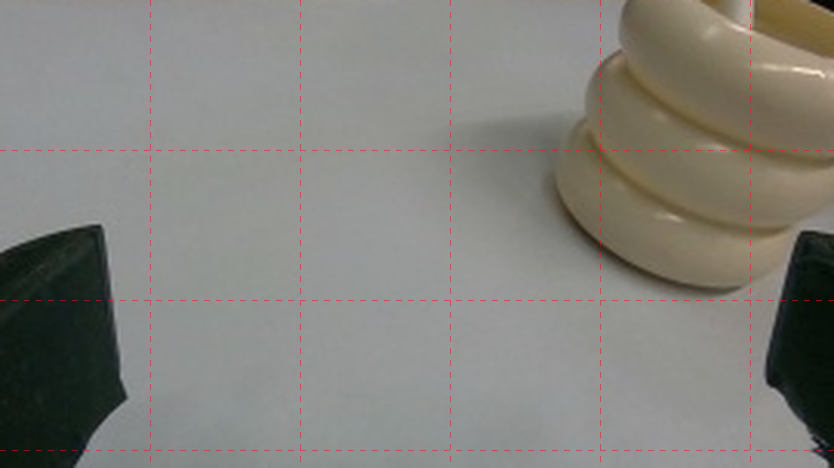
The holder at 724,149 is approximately 13.0 centimetres in width.
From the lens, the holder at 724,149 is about 23.1 centimetres away.
